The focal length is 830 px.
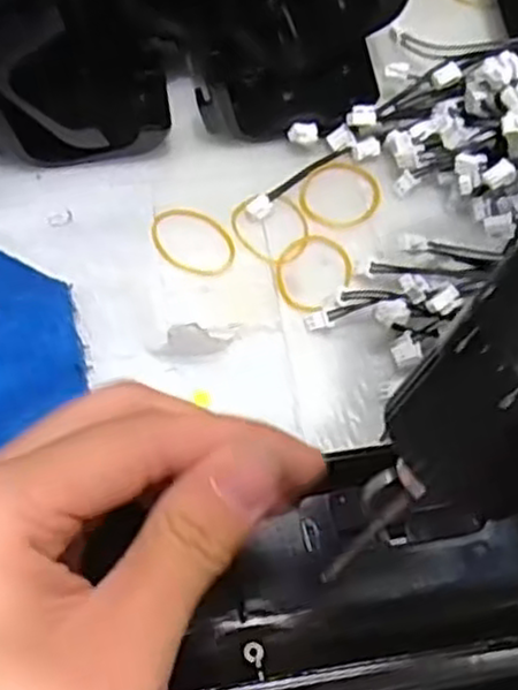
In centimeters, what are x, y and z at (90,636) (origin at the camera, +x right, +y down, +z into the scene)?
(-3.5, 6.0, 16.7)

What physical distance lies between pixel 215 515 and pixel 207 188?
0.178 metres

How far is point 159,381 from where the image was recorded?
11.66 inches

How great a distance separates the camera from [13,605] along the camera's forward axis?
161 mm

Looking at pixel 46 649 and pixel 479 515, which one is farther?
pixel 479 515

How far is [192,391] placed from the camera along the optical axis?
0.297 meters

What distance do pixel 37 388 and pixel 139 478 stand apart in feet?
0.388

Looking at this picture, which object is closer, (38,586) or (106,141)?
(38,586)

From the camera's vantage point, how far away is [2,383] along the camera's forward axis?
284 mm

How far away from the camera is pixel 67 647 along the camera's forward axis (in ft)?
0.541

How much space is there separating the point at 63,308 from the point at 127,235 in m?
0.042

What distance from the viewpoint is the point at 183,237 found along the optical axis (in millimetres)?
319

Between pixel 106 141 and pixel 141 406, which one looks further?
pixel 106 141

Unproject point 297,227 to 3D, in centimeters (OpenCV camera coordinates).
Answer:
(1.5, -4.5, 32.4)

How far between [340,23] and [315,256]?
0.096m

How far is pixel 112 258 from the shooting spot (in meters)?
0.311

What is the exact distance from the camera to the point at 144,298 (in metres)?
0.307

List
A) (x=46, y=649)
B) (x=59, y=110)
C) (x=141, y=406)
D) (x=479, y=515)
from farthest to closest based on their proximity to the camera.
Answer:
(x=59, y=110) → (x=479, y=515) → (x=141, y=406) → (x=46, y=649)

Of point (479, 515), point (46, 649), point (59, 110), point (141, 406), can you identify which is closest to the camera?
point (46, 649)

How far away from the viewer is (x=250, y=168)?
0.332 m

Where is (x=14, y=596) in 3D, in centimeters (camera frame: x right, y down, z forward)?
(-4.9, 5.0, 16.2)

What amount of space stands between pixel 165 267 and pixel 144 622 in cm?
16.7
